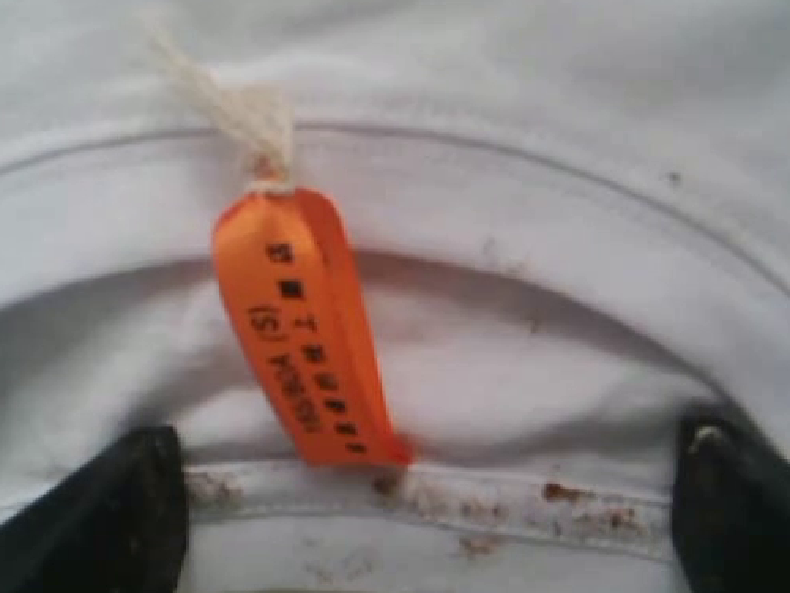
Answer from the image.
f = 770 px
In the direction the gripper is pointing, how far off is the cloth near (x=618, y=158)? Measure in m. Around 0.007 metres
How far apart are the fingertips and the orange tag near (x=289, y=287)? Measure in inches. Around 1.7 inches
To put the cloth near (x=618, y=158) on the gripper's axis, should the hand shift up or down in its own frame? Up
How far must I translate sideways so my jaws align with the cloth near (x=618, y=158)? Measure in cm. 2.6 centimetres to the right
